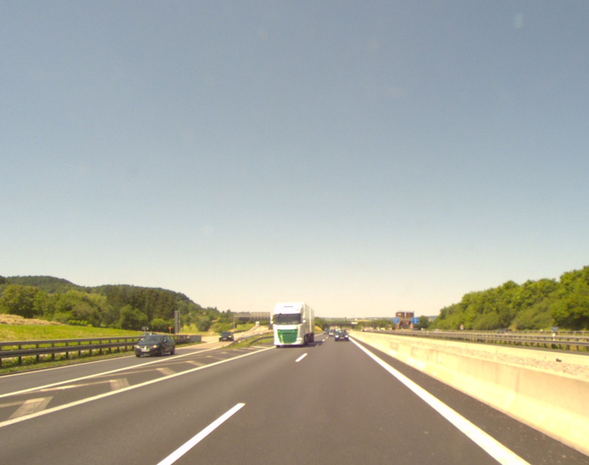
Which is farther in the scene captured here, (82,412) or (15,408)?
(15,408)

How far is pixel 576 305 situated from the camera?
62.7m

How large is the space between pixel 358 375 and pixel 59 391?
361 inches

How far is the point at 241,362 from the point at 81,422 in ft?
45.3

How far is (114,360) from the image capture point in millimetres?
25836

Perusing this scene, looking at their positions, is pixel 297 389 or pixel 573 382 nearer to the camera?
pixel 573 382

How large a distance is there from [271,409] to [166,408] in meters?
2.43

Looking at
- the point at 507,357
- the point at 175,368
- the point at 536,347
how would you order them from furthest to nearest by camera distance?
the point at 536,347 > the point at 175,368 > the point at 507,357

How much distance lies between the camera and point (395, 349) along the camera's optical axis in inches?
822

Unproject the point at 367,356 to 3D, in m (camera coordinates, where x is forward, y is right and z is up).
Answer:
(21.73, 3.97, -6.65)

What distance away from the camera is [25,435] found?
7.13 meters

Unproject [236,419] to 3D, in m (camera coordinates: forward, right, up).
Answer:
(7.52, -1.09, -3.49)

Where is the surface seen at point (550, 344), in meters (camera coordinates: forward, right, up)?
(33.64, 22.33, -9.43)

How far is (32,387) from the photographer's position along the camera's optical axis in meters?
14.0

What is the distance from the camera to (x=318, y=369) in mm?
16128

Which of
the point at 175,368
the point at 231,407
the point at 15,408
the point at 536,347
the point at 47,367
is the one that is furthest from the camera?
the point at 536,347

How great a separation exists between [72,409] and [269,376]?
667 cm

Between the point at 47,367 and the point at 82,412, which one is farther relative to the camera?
the point at 47,367

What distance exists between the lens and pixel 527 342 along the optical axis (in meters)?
38.7

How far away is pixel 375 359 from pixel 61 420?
14.7 m

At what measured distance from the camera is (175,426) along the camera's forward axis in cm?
716

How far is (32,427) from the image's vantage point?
7.64 meters

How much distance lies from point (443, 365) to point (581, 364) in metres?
3.46
